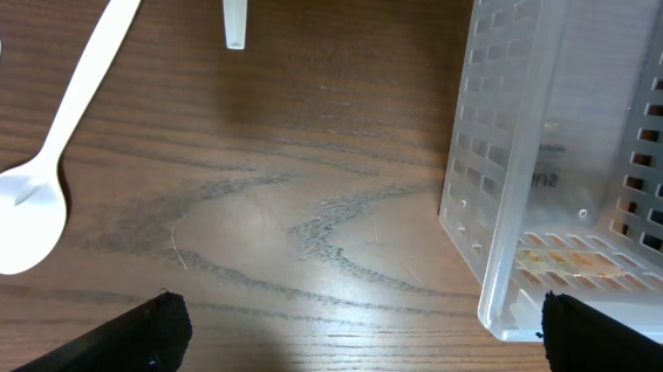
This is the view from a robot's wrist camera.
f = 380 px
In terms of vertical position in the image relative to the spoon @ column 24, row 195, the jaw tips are further down.
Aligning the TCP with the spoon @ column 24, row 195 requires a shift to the left.
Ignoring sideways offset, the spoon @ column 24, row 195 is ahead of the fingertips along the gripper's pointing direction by 9 centimeters.
